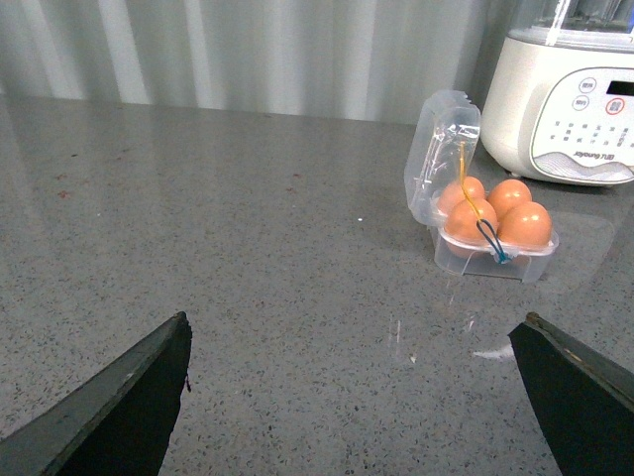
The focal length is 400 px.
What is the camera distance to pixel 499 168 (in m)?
0.57

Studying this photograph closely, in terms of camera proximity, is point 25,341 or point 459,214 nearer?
point 25,341

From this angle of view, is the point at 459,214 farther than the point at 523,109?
No

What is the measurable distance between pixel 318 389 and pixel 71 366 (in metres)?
0.15

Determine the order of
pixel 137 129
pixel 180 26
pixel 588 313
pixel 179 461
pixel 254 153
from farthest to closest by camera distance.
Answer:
1. pixel 180 26
2. pixel 137 129
3. pixel 254 153
4. pixel 588 313
5. pixel 179 461

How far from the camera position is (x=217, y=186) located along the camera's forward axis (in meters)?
0.47

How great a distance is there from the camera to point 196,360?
0.833 feet

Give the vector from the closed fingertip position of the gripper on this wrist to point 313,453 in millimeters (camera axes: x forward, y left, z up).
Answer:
(105, 10, -89)

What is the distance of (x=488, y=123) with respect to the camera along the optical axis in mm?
562

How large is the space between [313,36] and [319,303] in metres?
0.56

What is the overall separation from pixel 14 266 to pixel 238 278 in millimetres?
187

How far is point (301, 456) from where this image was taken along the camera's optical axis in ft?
0.67

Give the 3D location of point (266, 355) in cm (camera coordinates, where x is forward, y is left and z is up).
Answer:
(26.0, 3.3, -7.3)

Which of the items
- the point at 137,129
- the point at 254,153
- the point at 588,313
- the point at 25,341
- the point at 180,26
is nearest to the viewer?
the point at 25,341

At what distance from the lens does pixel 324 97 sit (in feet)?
2.44

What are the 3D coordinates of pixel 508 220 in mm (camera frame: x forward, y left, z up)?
(333, -163, 20)

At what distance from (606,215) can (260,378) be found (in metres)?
0.45

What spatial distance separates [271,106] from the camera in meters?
0.76

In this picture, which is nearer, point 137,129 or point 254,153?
point 254,153

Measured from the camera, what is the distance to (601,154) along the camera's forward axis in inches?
18.51

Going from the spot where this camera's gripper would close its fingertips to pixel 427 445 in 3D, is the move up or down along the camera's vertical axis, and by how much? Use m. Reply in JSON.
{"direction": "down", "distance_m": 0.088}

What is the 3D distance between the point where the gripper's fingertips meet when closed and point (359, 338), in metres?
0.18

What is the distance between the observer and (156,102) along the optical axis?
77.5cm

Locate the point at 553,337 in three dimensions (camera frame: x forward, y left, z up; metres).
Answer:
(0.087, -0.053, -0.021)

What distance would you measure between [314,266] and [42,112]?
0.65 metres

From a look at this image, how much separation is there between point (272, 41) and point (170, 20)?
0.18 meters

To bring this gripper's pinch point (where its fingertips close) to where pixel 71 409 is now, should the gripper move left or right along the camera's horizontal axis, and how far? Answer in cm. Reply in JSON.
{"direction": "left", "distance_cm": 5.0}
